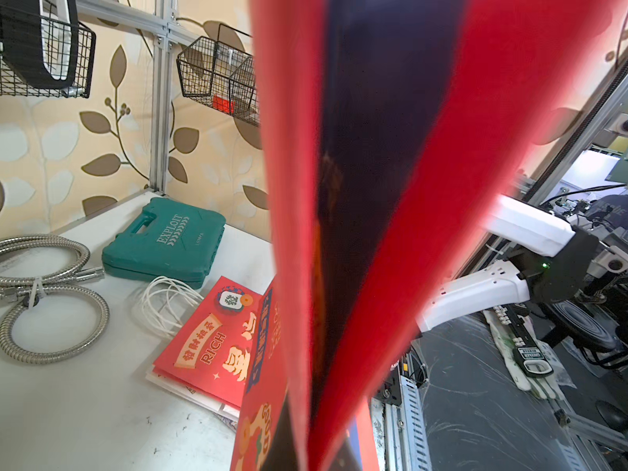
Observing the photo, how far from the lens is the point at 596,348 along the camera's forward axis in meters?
1.22

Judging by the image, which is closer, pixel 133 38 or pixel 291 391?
pixel 291 391

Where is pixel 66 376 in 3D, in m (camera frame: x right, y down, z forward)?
(-0.352, 0.188, 0.370)

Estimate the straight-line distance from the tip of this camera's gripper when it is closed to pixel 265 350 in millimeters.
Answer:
58

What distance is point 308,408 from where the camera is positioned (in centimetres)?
7.0

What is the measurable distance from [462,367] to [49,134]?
102.1cm

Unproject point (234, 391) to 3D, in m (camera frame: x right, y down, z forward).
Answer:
(-0.124, 0.229, 0.410)

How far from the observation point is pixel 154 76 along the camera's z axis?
27.30 inches

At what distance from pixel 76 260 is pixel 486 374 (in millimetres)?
961

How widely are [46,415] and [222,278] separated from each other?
304mm

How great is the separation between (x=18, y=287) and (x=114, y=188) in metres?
0.34

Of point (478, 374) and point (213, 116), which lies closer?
point (478, 374)

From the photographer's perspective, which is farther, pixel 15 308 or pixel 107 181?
pixel 107 181

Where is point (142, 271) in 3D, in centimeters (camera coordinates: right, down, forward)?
(-34.1, 6.8, 51.8)

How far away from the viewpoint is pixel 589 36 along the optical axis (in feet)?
0.17

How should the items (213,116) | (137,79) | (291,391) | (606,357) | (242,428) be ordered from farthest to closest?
(606,357)
(213,116)
(137,79)
(242,428)
(291,391)

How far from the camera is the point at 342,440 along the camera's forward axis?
6.3 cm

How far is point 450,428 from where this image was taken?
0.52 m

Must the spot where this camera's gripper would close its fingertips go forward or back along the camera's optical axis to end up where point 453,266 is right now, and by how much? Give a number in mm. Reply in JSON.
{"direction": "back", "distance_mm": 35}

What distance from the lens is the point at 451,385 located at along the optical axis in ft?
1.98

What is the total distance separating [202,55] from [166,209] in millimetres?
371

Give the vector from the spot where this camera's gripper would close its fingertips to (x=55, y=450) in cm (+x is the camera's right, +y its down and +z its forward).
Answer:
(-30.9, 19.1, 21.6)

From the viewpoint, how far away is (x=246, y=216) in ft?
2.85

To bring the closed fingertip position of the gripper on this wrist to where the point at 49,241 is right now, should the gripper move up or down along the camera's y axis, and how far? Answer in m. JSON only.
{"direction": "up", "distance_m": 0.040}

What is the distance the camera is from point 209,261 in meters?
0.58

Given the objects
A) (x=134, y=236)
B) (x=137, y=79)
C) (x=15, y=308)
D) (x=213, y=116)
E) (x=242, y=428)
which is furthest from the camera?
(x=213, y=116)

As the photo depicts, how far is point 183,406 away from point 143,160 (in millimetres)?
652
